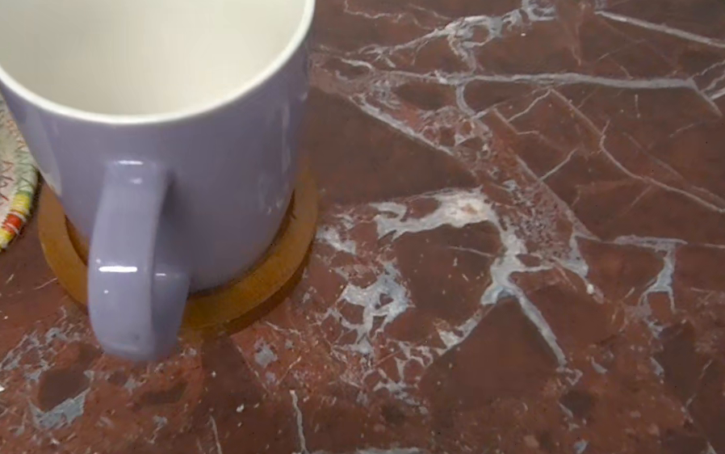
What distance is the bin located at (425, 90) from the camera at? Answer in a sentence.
I can't spot any bin.
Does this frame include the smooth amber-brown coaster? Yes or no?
yes
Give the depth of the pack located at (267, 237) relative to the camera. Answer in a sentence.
No pack in view, so I can't say.
